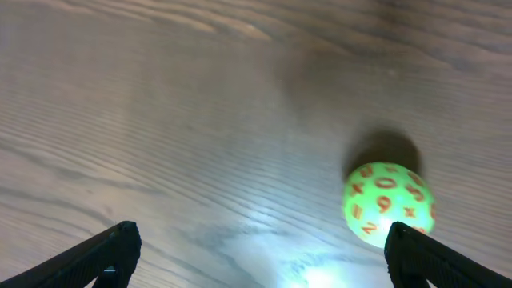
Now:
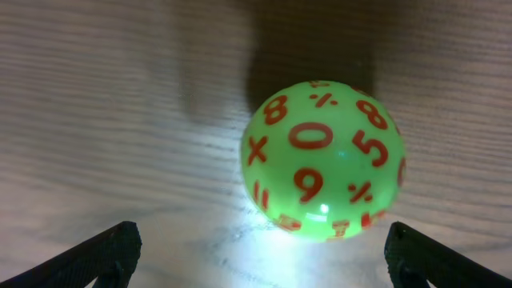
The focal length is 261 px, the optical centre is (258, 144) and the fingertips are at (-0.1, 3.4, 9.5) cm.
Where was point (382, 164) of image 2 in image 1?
[420, 200]
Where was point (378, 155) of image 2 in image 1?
[418, 196]
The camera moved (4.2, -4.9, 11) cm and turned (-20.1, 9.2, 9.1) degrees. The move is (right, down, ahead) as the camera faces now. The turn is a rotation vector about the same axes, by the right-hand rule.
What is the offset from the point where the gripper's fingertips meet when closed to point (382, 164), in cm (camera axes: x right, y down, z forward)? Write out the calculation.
Same point in image 1: (420, 200)
Lens distortion: small
Corrected for the turn = (420, 200) rotated by (20.1, -9.2, -9.1) degrees = (366, 86)
Parallax in y = 86 − 164 = -78 px
Pixels from centre = 86 − 144 = -58 px
Depth = (focal length × move down − pixels from centre × move ahead) / parallax = (261 × (-4.9) − (-58) × 11) / (-78) = (-1278.9 − (-638)) / (-78) = -640.9 / (-78) = 8.2 cm
Right of the camera = (x − centre x) × depth / focal length = (382 − 258) × 8.2 / 261 = 3.9 cm
Down from the camera = (y − centre y) × depth / focal length = (164 − 144) × 8.2 / 261 = 0.6 cm
From the fingertips = (right, down, depth) − fingertips = (3.9, 0.6, 8.2) − (-0.1, 3.4, 9.5) = (4.0, -2.8, -1.3) cm
Between the fingers? no
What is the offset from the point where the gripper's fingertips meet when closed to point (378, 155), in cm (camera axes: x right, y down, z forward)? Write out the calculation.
Same point in image 1: (418, 196)
Lens distortion: small
Corrected for the turn = (418, 196) rotated by (20.1, -9.2, -9.1) degrees = (365, 82)
Parallax in y = 82 − 155 = -73 px
Pixels from centre = 82 − 144 = -62 px
Depth = (focal length × move down − pixels from centre × move ahead) / parallax = (261 × (-4.9) − (-62) × 11) / (-73) = (-1278.9 − (-682)) / (-73) = -596.9 / (-73) = 8.2 cm
Right of the camera = (x − centre x) × depth / focal length = (378 − 258) × 8.2 / 261 = 3.8 cm
Down from the camera = (y − centre y) × depth / focal length = (155 − 144) × 8.2 / 261 = 0.3 cm
From the fingertips = (right, down, depth) − fingertips = (3.8, 0.3, 8.2) − (-0.1, 3.4, 9.5) = (3.9, -3.1, -1.3) cm
Between the fingers? no
